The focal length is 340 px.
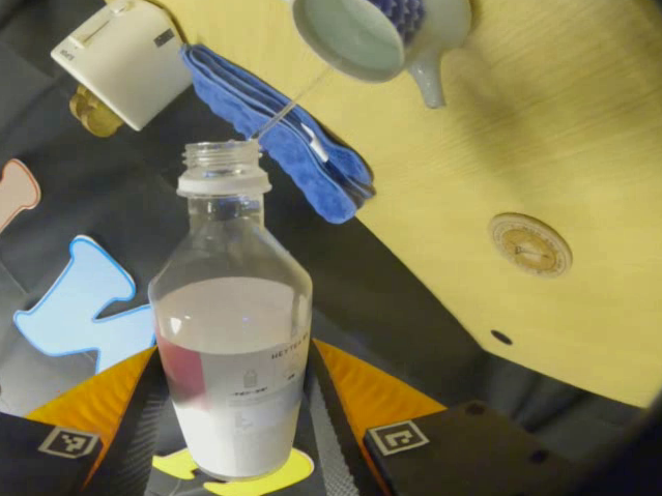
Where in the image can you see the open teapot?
[376, 16]

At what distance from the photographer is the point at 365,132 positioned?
35.8 cm

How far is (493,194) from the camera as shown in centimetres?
29.0

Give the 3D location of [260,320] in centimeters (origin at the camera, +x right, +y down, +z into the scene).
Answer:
(-2.1, 2.7, 10.2)

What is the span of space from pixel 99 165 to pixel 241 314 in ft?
1.833

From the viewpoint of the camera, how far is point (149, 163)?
0.482 meters

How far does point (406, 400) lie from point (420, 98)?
25.1 centimetres

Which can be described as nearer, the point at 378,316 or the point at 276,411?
the point at 276,411

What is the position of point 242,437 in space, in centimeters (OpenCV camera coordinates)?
(-2.8, 9.1, 11.5)

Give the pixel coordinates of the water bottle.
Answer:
(233, 347)

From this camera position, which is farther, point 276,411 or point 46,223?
point 46,223

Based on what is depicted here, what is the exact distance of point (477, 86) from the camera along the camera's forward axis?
0.628ft

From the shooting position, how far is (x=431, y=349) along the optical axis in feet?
2.192

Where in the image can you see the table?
(599, 140)

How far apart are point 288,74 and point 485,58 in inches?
9.88

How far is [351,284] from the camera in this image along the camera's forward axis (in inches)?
23.72

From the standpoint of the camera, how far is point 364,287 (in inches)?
24.04

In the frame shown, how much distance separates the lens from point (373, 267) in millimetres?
615

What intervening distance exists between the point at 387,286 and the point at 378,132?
1.199 ft

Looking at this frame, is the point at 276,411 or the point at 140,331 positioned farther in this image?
the point at 140,331
